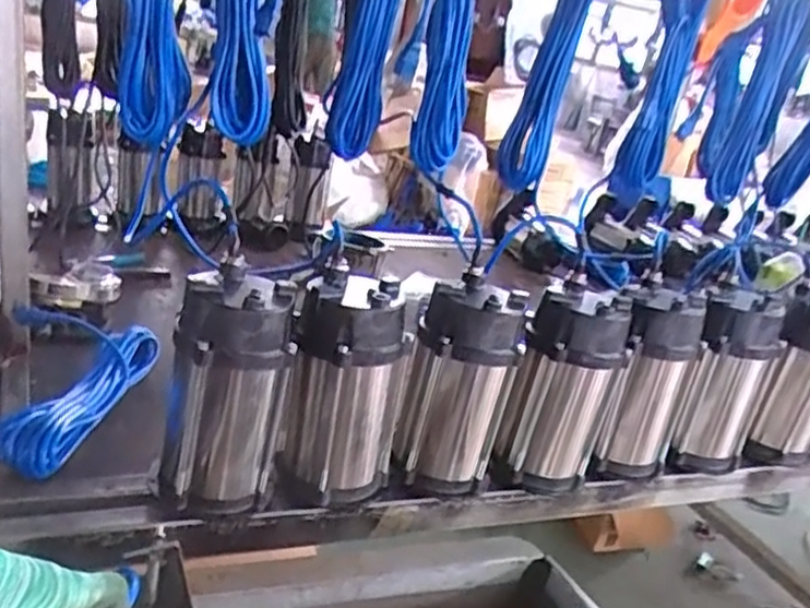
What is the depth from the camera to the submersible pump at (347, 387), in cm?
90.7
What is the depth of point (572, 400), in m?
0.944
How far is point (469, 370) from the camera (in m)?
0.906
